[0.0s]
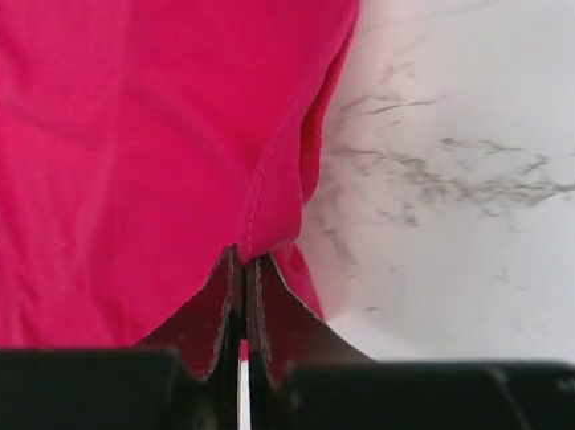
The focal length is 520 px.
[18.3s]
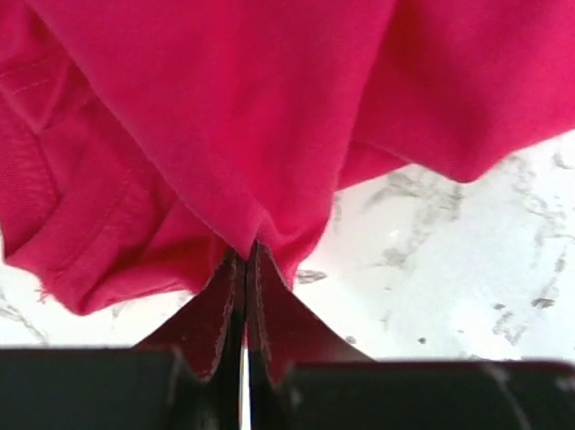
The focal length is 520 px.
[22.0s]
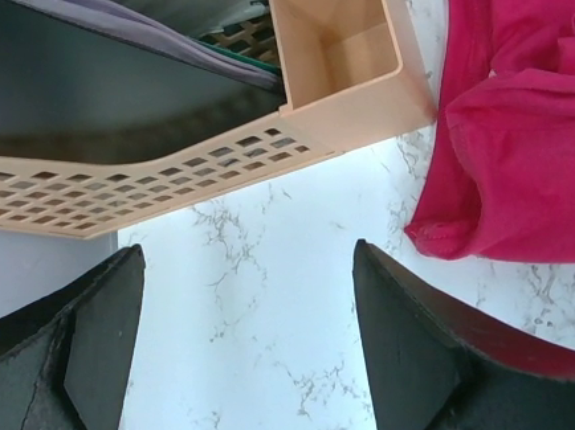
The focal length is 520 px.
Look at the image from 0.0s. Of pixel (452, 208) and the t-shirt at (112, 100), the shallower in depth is pixel (452, 208).
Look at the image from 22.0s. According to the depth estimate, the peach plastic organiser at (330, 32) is 35.8 cm from the camera.
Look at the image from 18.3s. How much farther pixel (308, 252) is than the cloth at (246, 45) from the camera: 3.6 cm.
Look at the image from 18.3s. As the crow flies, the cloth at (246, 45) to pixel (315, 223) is 5.7 cm.
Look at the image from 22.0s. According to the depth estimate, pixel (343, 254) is 35.2 cm from the camera.
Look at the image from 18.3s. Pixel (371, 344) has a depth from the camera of 20.6 cm.
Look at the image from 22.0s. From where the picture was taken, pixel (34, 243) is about 42.7 cm away.
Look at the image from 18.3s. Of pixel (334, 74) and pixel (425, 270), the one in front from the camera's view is pixel (334, 74).
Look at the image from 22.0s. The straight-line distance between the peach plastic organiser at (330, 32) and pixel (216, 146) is 12.1 cm.
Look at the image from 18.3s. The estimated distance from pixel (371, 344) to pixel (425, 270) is 3.9 cm.
